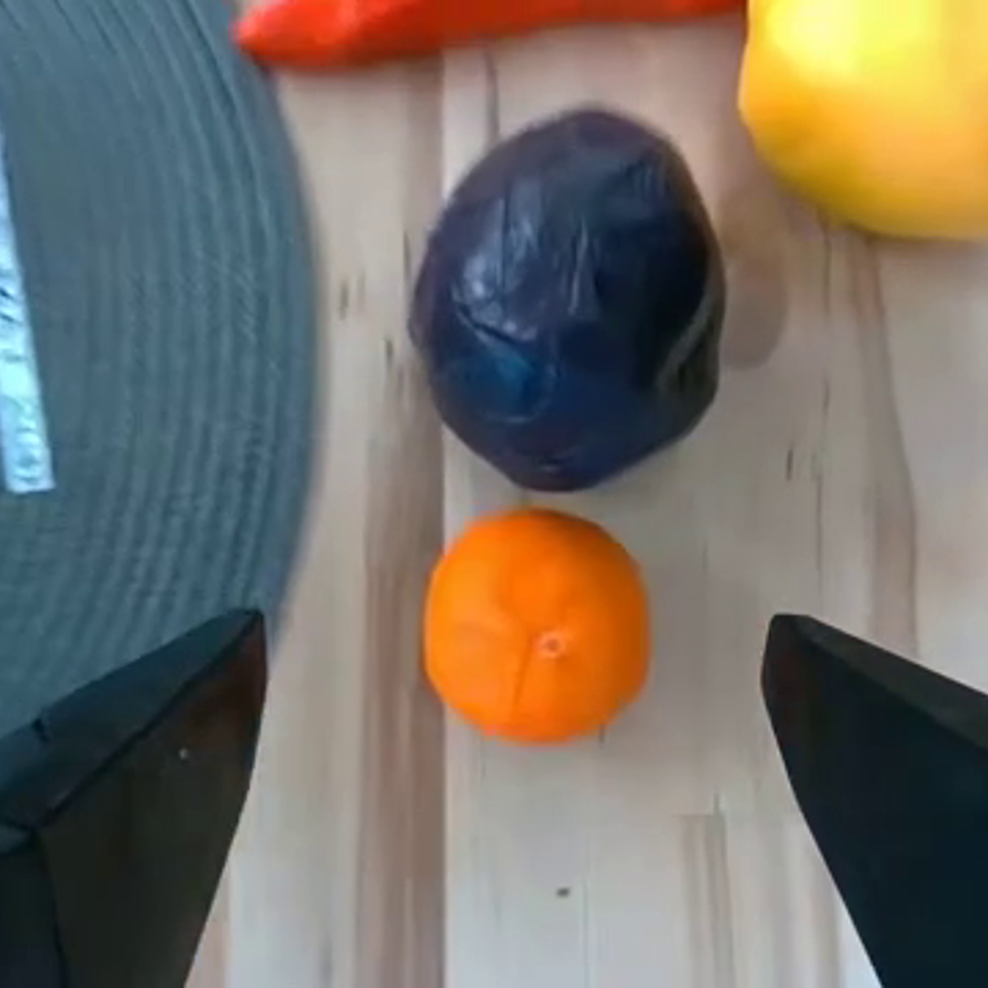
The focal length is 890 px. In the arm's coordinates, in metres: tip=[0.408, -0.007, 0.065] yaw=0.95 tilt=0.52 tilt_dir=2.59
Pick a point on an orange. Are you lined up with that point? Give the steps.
Orange: pixel (533, 624)
Spot straight below the gripper: (523, 654)
Gap right in the picture ≈ 0.002 m
Gap up in the picture ≈ 0.005 m
Picture right, in the arm's axes = (cos(yaw), sin(yaw)) = (cos(0.95), sin(0.95)) = (0.582, 0.813)
Picture up, in the arm's axes = (-sin(yaw), cos(yaw)) = (-0.813, 0.582)
Move = gap right × picture right + gap up × picture up = 0.002 × (0.582, 0.813) + 0.005 × (-0.813, 0.582) = (-0.003, 0.005) m
New position = tip + move = (0.408, -0.007) + (-0.003, 0.005) = (0.405, -0.002) m
Distance to move = √((-0.003)² + 0.005²) = 0.006 m
Lined up (within 0.02 m)? 0.006 < 0.02, so yes
